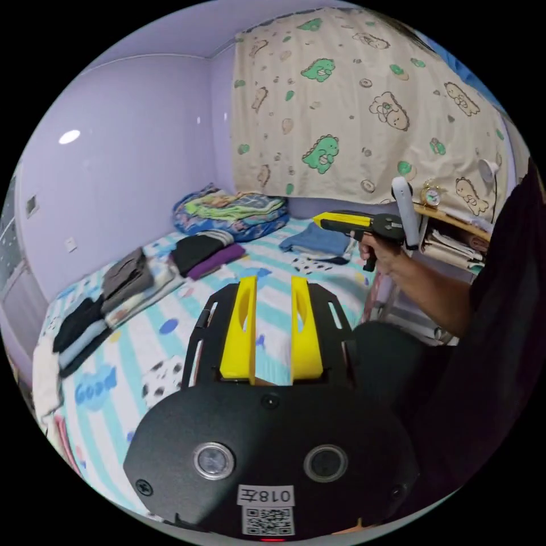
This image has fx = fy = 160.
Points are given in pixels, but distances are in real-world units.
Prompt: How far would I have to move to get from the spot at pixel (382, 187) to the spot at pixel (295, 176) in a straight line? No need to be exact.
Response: The spot at pixel (382, 187) and the spot at pixel (295, 176) sit about 60 centimetres from each other.

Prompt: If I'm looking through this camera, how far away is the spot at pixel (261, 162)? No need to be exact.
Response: Seen from the camera, the spot at pixel (261, 162) lies at a depth of 115 centimetres.

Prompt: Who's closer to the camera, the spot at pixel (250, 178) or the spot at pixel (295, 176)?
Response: Of the spot at pixel (250, 178) and the spot at pixel (295, 176), the one in front from the camera's view is the spot at pixel (295, 176).

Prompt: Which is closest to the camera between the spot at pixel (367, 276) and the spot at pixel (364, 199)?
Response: Comparing the spot at pixel (367, 276) with the spot at pixel (364, 199), the nearer to the camera is the spot at pixel (367, 276).

